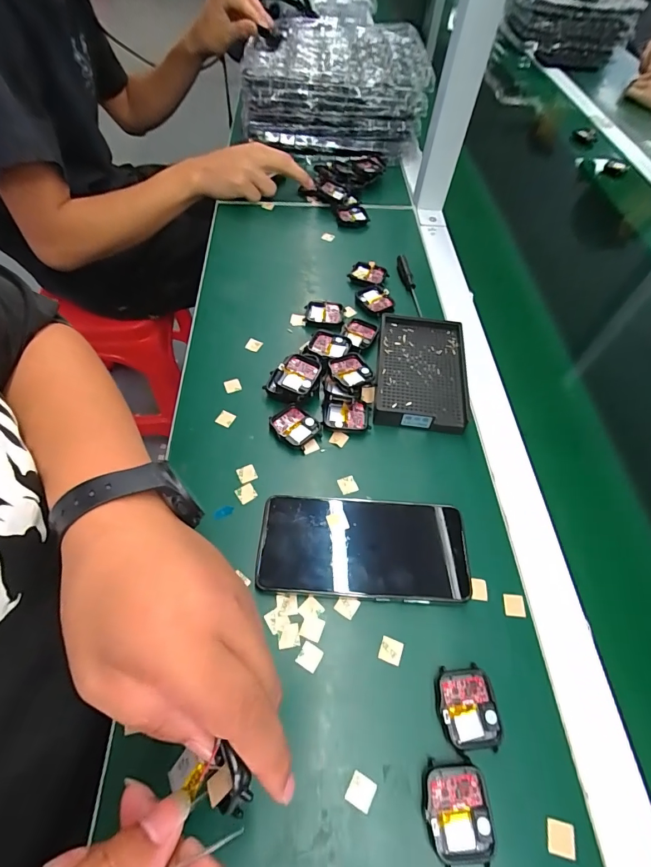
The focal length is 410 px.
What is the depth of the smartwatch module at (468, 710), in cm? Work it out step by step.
Opposite edges: (457, 669), (477, 750)
Physical span ≈ 5.6 cm
Span in the image = √((477 - 457)² + (750 - 669)²) = 83 px
Depth = focal length × physical span / span in the image = 410 × 5.6 / 83 = 27.7 cm
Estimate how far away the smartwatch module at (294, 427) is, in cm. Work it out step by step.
Opposite edges: (272, 416), (303, 449)
Physical span ≈ 4.4 cm
Span in the image = √((303 - 272)² + (449 - 416)²) = 45 px
Depth = focal length × physical span / span in the image = 410 × 4.4 / 45 = 40.1 cm
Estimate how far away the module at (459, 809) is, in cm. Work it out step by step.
Opposite edges: (449, 764), (465, 866)
Physical span ≈ 6.2 cm
Span in the image = √((465 - 449)² + (866 - 764)²) = 103 px
Depth = focal length × physical span / span in the image = 410 × 6.2 / 103 = 24.7 cm
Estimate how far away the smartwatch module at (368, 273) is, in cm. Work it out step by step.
Opposite edges: (347, 275), (388, 275)
Physical span ≈ 5.2 cm
Span in the image = 388 - 347 = 41 px
Depth = focal length × physical span / span in the image = 410 × 5.2 / 41 = 52.0 cm
